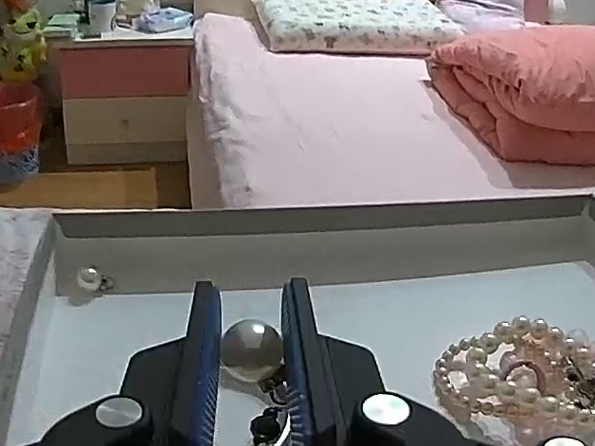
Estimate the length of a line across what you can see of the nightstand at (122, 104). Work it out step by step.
True size ≈ 46.8 cm
Edge pixels: (120, 28), (124, 163)
Size in the image = √((124 − 120)² + (163 − 28)²) = 135 px
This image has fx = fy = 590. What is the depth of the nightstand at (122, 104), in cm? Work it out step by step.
Depth = focal length × true size / size in the image = 590 × 46.8 / 135 = 204.5 cm
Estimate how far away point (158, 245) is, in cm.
29.5
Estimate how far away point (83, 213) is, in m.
0.290
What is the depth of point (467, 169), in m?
1.134
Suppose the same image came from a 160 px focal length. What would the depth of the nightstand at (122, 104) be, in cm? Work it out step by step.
Depth = focal length × true size / size in the image = 160 × 46.8 / 135 = 55.5 cm
